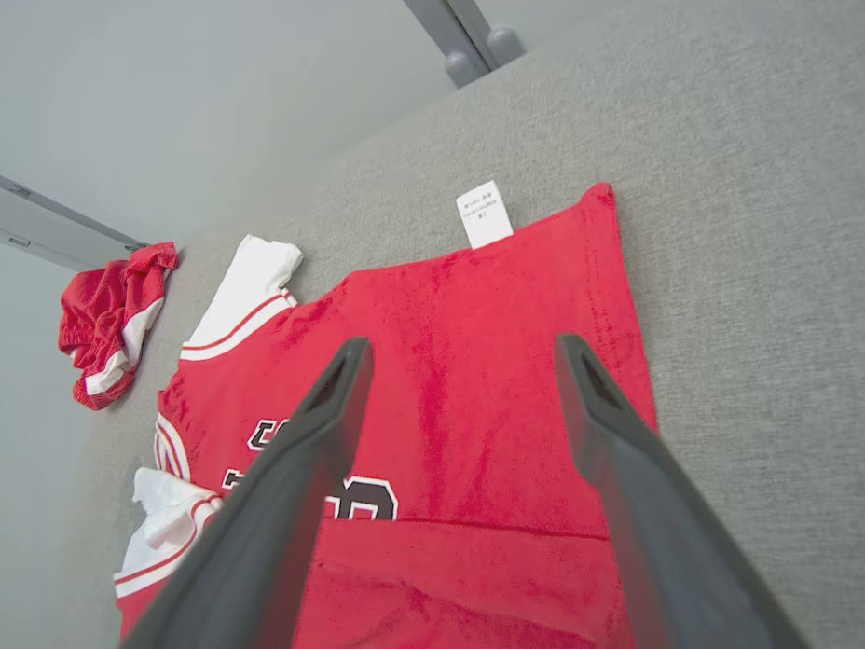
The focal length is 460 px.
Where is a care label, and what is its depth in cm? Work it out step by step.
Location: (479, 204)
Endpoints: (474, 189), (493, 241)
Size in pixels = sqrt((493 - 474)^2 + (241 - 189)^2) = 55 px
Real size: about 3.3 cm
Depth = focal length * real size / size in pixels = 460 * 3.3 / 55 = 27.6 cm
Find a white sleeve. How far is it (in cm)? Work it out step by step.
Location: (251, 297)
Endpoints: (225, 351), (284, 244)
Size in pixels = sqrt((284 - 225)^2 + (351 - 244)^2) = 122 px
Real size: about 10.8 cm
Depth = focal length * real size / size in pixels = 460 * 10.8 / 122 = 40.7 cm
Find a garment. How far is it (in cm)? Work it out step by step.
Location: (110, 300)
Endpoints: (73, 398), (127, 260)
Size in pixels = sqrt((127 - 73)^2 + (398 - 260)^2) = 148 px
Real size: about 18.4 cm
Depth = focal length * real size / size in pixels = 460 * 18.4 / 148 = 57.2 cm
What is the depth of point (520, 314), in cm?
24.4
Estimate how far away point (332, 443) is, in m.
0.081
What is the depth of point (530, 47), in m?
0.631
